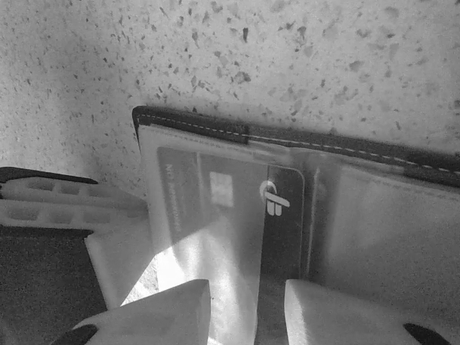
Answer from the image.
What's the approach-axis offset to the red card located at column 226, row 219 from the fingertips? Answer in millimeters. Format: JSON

{"answer_mm": 16}

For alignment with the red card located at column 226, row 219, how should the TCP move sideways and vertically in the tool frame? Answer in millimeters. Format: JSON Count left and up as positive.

{"left_mm": 7, "up_mm": 18}

